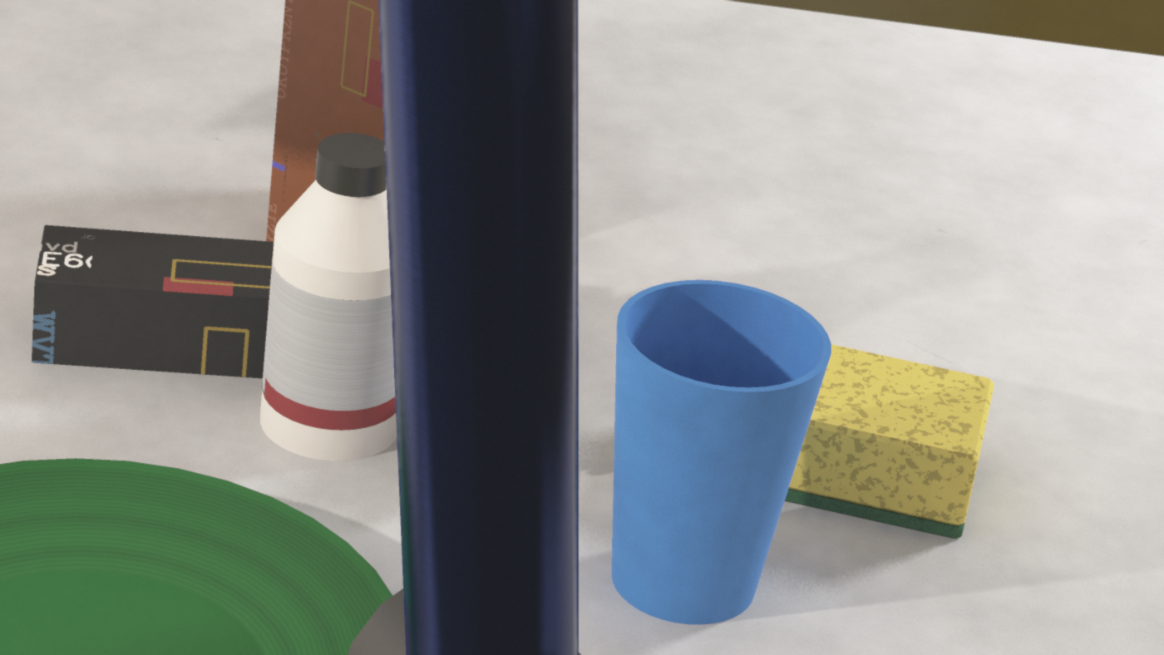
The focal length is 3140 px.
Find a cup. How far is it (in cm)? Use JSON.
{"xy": [706, 441], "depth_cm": 116.3}
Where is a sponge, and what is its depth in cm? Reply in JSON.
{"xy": [893, 442], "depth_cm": 127.5}
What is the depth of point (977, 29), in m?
3.93
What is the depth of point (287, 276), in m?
1.25
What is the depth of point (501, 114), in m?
0.78
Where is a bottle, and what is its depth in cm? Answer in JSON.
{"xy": [332, 311], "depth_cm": 125.0}
